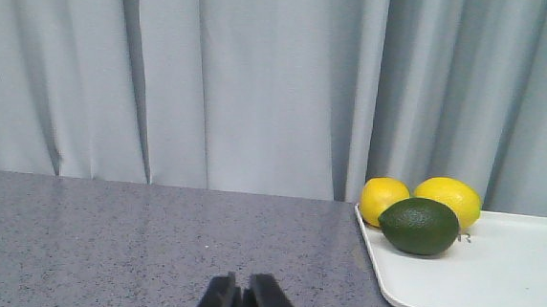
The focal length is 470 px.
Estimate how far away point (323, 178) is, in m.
0.69
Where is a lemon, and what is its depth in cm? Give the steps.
Location: (382, 192)
Endpoints: (361, 215), (397, 180)
Size in pixels = sqrt((397 - 361)^2 + (215 - 180)^2) = 50 px
Real size: about 6.3 cm
Distance = focal length * real size / size in pixels = 470 * 6.3 / 50 = 59.2 cm
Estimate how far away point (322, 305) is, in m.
0.45
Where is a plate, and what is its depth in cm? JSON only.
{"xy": [488, 280], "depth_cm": 50.6}
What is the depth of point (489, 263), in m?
0.54
